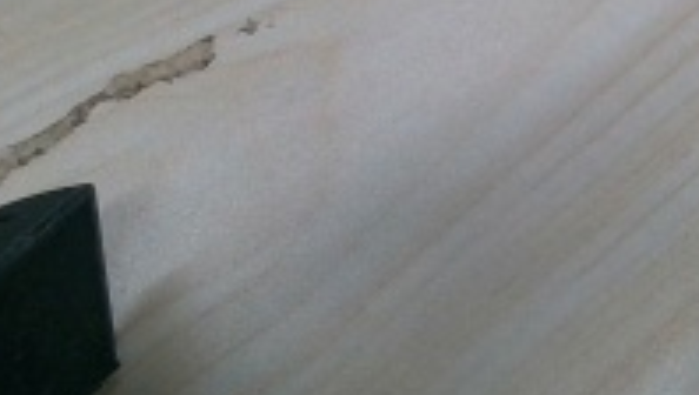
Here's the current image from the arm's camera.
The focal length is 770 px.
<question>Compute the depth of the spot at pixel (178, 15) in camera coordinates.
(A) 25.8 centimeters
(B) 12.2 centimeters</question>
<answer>(B)</answer>
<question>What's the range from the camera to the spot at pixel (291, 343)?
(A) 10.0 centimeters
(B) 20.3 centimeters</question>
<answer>(A)</answer>
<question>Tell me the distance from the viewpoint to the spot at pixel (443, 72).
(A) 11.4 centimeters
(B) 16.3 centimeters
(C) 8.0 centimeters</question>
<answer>(A)</answer>
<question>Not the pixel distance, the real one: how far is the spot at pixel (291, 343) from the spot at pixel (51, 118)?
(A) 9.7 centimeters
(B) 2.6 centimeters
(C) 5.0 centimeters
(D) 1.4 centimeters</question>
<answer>(C)</answer>
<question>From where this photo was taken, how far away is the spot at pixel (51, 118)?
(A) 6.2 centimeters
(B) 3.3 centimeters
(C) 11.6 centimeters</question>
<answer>(C)</answer>
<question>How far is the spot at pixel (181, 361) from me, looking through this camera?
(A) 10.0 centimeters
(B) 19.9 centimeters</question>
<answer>(A)</answer>
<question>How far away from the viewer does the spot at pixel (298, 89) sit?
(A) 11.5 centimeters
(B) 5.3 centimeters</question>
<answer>(A)</answer>
